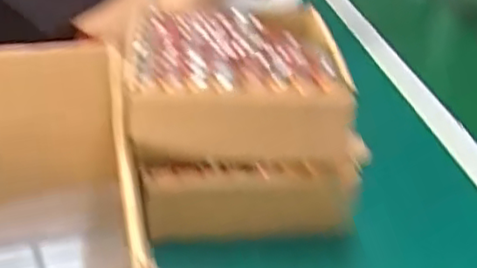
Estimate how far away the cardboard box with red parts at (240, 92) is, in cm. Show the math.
Opposite edges: (127, 84), (351, 84)
Actual size ≈ 20.8 cm
Size in pixels = 351 - 127 = 224 px
Focal length ≈ 660 px
Depth = focal length * actual size / size in pixels = 660 * 20.8 / 224 = 61.3 cm
